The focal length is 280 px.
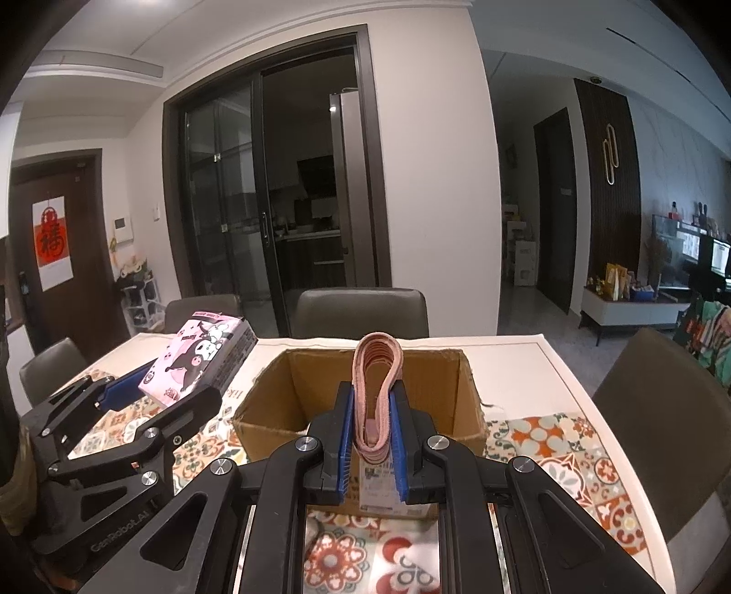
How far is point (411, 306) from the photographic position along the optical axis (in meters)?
0.701

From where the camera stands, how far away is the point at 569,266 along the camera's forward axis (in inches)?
90.09

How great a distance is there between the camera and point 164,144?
1337 millimetres

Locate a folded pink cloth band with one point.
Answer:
(377, 379)

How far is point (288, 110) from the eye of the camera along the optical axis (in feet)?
7.459

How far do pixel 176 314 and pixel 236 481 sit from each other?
1029 millimetres

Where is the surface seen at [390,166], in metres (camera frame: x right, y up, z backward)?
(0.104, 0.734, -1.251)

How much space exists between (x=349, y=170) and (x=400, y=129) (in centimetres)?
40.5

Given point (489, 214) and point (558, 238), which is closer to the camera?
point (489, 214)

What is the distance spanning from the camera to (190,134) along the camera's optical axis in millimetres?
1399

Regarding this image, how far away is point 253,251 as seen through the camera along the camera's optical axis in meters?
1.681

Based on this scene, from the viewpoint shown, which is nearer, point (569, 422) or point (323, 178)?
point (569, 422)

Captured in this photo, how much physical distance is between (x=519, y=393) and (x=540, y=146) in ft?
11.019

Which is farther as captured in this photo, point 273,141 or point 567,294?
point 273,141

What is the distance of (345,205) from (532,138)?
2.850 metres

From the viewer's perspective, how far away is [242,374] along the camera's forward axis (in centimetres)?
58.5

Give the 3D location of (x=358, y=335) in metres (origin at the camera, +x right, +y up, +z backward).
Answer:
(-0.029, -0.052, -0.734)

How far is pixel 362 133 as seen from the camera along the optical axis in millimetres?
1300

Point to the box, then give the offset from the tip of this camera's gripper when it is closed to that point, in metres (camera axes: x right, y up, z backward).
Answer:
(293,389), offset (-0.107, -0.066, -0.241)
